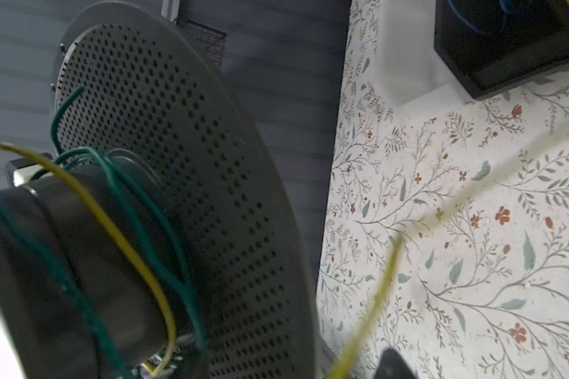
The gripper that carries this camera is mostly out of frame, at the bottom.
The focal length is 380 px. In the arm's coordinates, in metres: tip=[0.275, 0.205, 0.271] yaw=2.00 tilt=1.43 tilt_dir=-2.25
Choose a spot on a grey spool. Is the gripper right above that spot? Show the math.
Grey spool: at (156, 105)
Going straight down, the gripper lands: right of the picture
Error right in the picture ≈ -0.003 m
Error up in the picture ≈ 0.074 m
Picture right, in the arm's axes = (cos(yaw), sin(yaw)) = (cos(2.00), sin(2.00)) = (-0.416, 0.909)
Picture up, in the arm's axes = (-sin(yaw), cos(yaw)) = (-0.909, -0.416)
Move = error right × picture right + error up × picture up = -0.003 × (-0.416, 0.909) + 0.074 × (-0.909, -0.416) = (-0.066, -0.034) m
Goal = tip + move = (0.275, 0.205) + (-0.066, -0.034) = (0.209, 0.171) m
Length of the move = √((-0.066)² + (-0.034)²) = 0.074 m
Lined up (within 0.02 m)? 0.074 ≥ 0.02, so no
